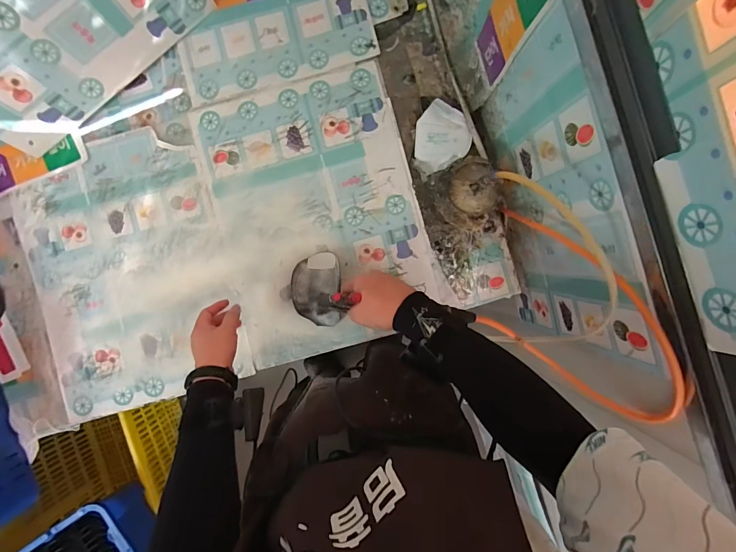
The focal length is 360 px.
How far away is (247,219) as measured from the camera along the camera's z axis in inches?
28.71

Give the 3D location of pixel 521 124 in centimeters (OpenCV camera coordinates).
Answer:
(24.3, -23.9, 57.0)

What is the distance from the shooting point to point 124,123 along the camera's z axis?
74.6 cm

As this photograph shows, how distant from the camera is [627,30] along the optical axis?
0.348 meters

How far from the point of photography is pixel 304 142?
28.49 inches

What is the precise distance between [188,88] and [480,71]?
22.61 inches

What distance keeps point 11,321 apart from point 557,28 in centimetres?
109.1

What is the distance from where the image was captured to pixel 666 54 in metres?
0.315

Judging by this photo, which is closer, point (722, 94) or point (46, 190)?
point (722, 94)

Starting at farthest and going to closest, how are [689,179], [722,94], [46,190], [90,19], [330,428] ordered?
1. [46,190]
2. [90,19]
3. [330,428]
4. [689,179]
5. [722,94]

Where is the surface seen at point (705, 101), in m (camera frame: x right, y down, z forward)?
(0.275, -0.143, 0.295)

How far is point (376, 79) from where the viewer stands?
724 millimetres

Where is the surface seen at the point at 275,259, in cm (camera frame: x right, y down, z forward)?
(-18.7, -3.4, 72.7)

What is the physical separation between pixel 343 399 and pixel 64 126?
77.6 cm

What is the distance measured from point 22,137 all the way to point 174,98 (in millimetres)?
282

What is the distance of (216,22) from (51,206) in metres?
0.500

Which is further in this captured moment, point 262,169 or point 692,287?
point 262,169

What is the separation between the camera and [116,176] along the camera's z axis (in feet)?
2.393

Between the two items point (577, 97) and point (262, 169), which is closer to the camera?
point (577, 97)

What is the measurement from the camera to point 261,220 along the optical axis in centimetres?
73.0

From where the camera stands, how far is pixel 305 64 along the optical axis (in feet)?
2.391

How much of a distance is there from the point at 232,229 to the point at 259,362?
10.75 inches

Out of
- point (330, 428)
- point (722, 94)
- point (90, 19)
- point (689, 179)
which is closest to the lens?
point (722, 94)
